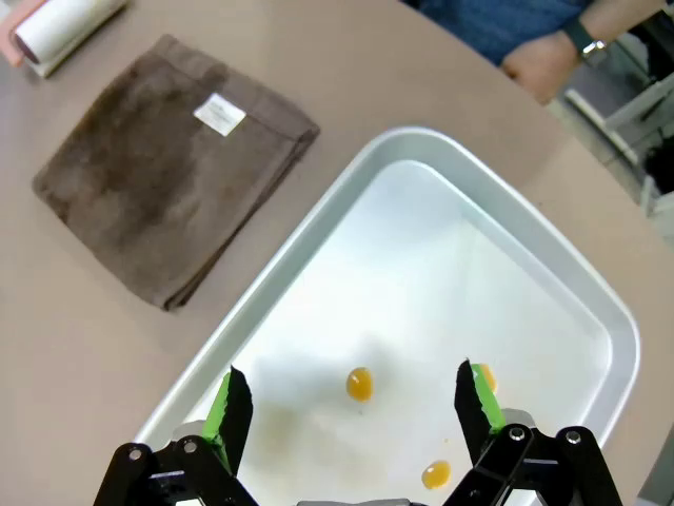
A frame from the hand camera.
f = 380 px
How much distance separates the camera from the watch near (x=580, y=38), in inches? Somewhere near 12.2 inches.
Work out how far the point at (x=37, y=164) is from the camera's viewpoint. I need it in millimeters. Around 237 millimeters.
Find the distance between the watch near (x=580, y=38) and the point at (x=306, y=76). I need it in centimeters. approx 30.8 centimeters
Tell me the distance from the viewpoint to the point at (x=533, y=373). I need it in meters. I'd estimate 0.262 meters.
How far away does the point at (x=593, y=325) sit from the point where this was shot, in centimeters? 27.4 centimeters or so.
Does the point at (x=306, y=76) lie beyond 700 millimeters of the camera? No
